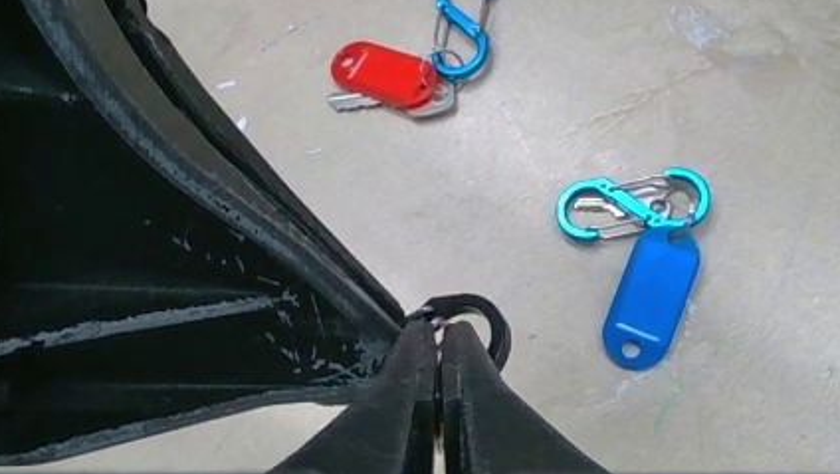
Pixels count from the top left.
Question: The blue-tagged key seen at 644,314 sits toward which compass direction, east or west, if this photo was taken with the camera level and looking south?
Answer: West

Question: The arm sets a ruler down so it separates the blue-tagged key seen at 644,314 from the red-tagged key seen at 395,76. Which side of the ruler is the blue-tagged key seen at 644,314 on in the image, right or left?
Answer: Right

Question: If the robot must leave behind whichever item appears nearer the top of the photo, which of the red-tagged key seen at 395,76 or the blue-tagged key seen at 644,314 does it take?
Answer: The blue-tagged key

